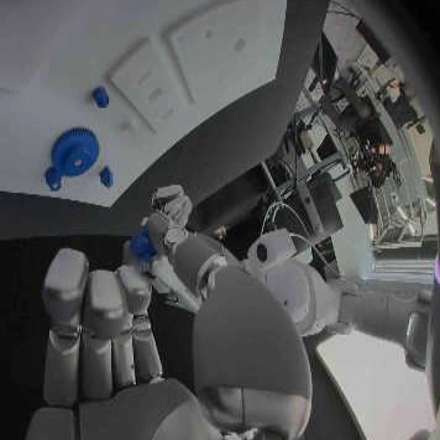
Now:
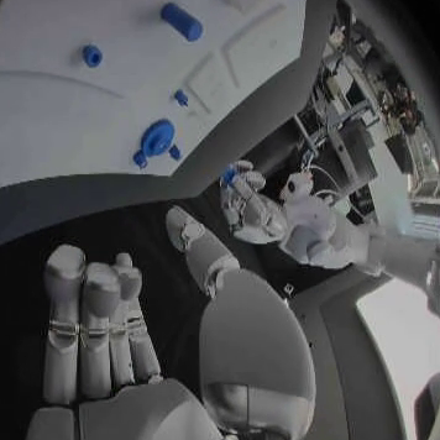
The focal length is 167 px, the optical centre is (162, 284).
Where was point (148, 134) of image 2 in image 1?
[60, 144]
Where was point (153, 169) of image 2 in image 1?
[77, 195]
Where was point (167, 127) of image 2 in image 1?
[87, 139]
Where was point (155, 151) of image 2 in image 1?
[68, 169]
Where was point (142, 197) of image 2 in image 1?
[76, 228]
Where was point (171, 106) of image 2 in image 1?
[88, 109]
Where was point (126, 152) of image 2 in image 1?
[35, 167]
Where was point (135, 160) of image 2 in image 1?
[46, 178]
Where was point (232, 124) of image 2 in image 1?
[188, 154]
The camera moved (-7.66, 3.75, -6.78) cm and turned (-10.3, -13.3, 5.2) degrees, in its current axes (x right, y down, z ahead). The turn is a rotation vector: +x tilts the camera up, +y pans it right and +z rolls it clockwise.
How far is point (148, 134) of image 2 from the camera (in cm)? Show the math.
In image 1: (60, 144)
Lens distortion: too large to triangulate
Depth by eye ≈ 20.8 cm
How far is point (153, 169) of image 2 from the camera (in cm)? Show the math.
In image 1: (77, 195)
Lens distortion: too large to triangulate
Depth by eye ≈ 32.8 cm
